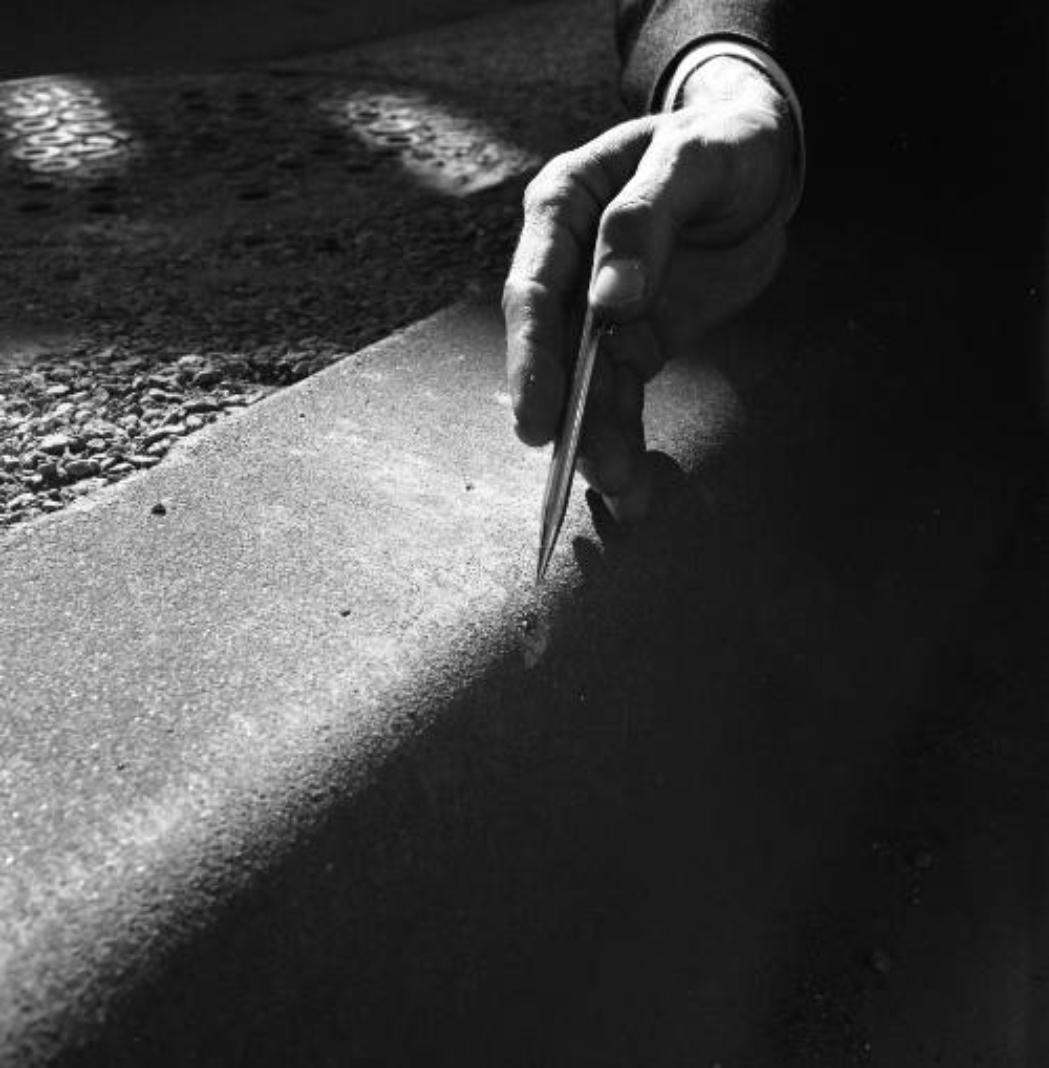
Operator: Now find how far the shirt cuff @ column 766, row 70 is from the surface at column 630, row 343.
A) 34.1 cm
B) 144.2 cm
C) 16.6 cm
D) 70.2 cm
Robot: C) 16.6 cm
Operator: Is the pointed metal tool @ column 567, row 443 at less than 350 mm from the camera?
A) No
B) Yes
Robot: A) No
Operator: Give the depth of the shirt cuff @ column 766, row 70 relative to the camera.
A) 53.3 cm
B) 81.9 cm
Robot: B) 81.9 cm
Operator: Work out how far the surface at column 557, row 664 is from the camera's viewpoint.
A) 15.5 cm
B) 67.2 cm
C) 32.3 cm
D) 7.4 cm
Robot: B) 67.2 cm
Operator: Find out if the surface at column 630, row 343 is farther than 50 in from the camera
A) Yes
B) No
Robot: B) No
